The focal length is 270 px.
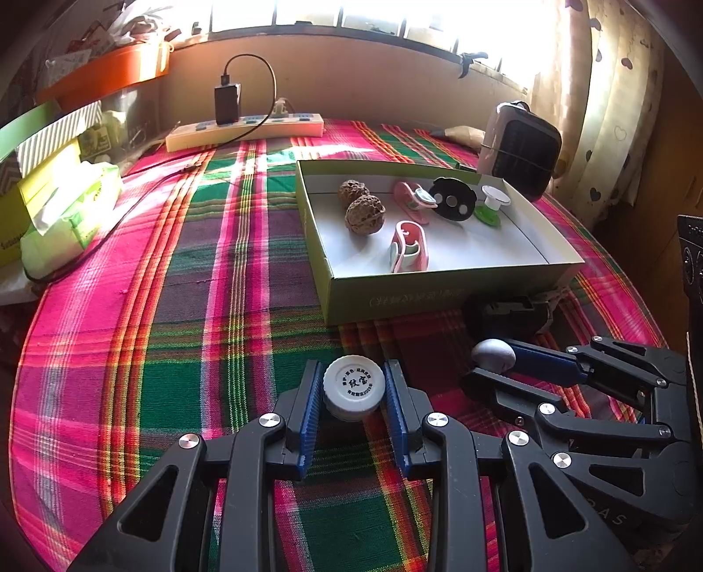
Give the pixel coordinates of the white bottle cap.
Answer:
(355,387)

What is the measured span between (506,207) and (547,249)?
0.08 metres

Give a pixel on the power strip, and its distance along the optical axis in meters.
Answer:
(293, 127), 0.341 meters

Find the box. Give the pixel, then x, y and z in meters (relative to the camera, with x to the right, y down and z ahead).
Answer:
(438, 291), at (0.048, -0.004, 0.143)

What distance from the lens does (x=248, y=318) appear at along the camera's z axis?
0.467 feet

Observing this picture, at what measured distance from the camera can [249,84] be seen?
1.318 ft

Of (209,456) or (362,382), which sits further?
(362,382)

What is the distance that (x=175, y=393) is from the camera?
10.8 centimetres

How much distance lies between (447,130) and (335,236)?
0.47 m

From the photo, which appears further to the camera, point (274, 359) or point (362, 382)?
point (274, 359)

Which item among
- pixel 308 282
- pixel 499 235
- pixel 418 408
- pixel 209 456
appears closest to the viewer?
pixel 209 456

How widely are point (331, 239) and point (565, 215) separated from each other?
439 mm

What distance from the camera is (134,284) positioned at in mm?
144

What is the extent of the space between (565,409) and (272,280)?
0.17 metres

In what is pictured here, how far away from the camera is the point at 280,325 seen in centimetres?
14.2

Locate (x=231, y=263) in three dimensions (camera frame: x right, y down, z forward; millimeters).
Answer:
(-80, -24, 168)

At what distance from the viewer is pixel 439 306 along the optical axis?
0.16 metres

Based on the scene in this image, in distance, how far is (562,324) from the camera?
175 mm

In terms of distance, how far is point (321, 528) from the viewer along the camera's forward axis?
0.267 ft

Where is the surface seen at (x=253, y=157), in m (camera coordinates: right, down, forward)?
(-0.120, -0.174, 0.285)
